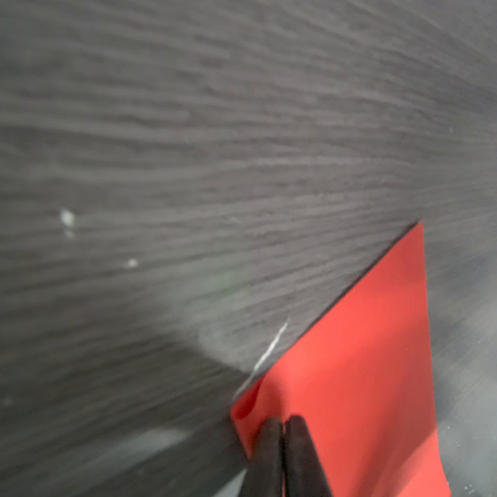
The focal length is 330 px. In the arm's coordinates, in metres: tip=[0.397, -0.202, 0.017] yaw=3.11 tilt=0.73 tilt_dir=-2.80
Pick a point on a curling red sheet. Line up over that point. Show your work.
Curling red sheet: pixel (352, 377)
Where the gripper would land: (267, 431)
Gap right in the image: about 0.038 m
Gap up in the image: about 0.002 m
Image right, in the arm's axes = (cos(yaw), sin(yaw)) = (cos(3.11), sin(3.11)) = (-1.000, 0.032)
Image up, in the arm's axes = (-sin(yaw), cos(yaw)) = (-0.032, -1.000)
Move = gap right * image right + gap up * image up = 0.038 * (-1.000, 0.032) + 0.002 * (-0.032, -1.000) = (-0.038, -0.001) m
Goal = tip + move = (0.397, -0.202) + (-0.038, -0.001) = (0.359, -0.203) m
Distance to move = sqrt((-0.038)^2 + (-0.001)^2) = 0.038 m
Lined up to begin with (within 0.02 m)? 0.038 >= 0.02, so no
